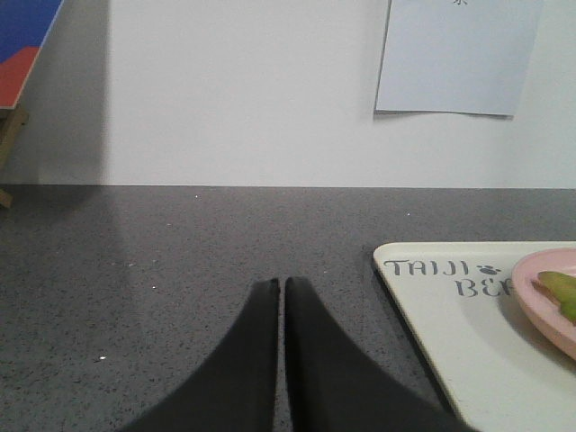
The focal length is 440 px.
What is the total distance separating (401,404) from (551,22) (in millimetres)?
717

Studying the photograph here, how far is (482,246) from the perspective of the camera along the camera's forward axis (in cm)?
46.2

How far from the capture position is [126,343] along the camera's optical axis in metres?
0.31

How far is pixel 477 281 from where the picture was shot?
0.41 meters

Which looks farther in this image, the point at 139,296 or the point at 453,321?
the point at 139,296

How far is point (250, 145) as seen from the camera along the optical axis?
664 millimetres

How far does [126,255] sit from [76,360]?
0.518 feet

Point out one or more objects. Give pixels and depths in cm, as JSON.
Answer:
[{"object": "blue-red board", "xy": [22, 44], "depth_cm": 47.5}, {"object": "leaf", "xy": [562, 287], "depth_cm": 35.6}, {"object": "tray", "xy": [451, 324], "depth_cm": 34.1}]

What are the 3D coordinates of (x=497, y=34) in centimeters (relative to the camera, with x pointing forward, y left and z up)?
(61.4, -30.4, 22.3)

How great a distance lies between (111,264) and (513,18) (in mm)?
599

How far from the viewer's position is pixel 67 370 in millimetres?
287

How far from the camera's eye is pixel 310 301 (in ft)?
0.33

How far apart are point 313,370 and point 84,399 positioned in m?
0.24

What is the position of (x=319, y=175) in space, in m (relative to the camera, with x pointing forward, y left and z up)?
(0.681, -0.067, 0.033)

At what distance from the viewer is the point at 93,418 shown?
0.25 m

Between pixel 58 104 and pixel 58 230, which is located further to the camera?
pixel 58 104

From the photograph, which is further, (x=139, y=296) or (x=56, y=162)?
(x=56, y=162)

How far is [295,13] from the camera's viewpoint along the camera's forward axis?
61.0cm
